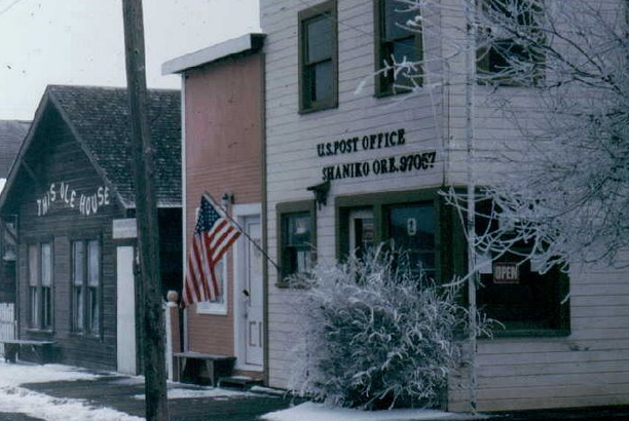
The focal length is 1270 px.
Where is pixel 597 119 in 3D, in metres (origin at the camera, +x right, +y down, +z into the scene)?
(2.25, -0.72, 10.30)

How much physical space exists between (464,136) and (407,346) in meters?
2.80

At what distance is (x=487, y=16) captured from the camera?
38.9ft

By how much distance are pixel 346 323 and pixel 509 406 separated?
7.80 feet

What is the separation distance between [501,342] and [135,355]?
1016 cm

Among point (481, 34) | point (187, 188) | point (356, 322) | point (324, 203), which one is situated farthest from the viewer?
point (187, 188)

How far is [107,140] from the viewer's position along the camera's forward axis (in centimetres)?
2611

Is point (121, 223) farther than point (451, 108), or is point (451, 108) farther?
point (121, 223)

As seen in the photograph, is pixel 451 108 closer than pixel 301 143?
Yes

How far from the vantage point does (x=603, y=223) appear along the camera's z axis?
35.4 ft

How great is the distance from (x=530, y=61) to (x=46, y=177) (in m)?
19.9

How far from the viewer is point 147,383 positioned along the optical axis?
620 inches

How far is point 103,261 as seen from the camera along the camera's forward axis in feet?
86.5

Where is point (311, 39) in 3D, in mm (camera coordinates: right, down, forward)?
(-41, -2618, 19563)

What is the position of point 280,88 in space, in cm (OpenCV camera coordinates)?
(-55, -194, 2029)

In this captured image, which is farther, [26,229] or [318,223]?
[26,229]

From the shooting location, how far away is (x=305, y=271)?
19.5 meters

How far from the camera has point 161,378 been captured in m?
15.8

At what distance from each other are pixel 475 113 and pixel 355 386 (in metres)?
3.80

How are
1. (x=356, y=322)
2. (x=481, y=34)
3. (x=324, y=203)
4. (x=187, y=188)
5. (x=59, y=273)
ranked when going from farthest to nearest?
(x=59, y=273)
(x=187, y=188)
(x=324, y=203)
(x=356, y=322)
(x=481, y=34)

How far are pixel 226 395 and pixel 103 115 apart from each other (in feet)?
31.0

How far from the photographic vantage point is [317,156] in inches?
758

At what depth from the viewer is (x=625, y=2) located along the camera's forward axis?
11.6 m
